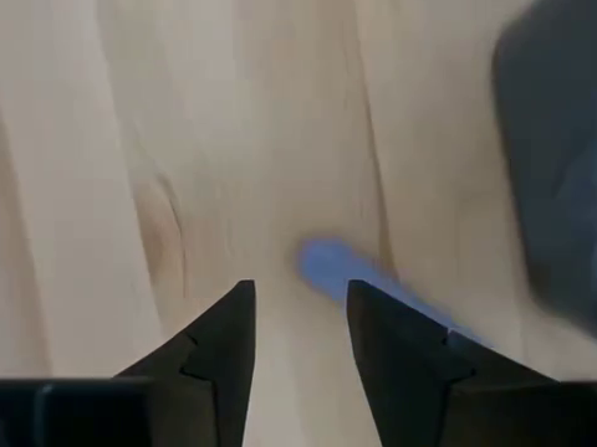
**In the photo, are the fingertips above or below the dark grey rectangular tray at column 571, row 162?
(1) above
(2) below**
(2)

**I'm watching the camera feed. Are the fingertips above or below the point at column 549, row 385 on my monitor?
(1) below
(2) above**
(2)

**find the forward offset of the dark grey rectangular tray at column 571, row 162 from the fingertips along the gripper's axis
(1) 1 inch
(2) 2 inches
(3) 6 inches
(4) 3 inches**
(2)

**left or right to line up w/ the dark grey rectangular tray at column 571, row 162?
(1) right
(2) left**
(1)

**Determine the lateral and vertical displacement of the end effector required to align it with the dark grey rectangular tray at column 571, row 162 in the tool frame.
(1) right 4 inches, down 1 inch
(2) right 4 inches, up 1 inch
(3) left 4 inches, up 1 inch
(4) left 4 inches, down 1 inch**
(2)

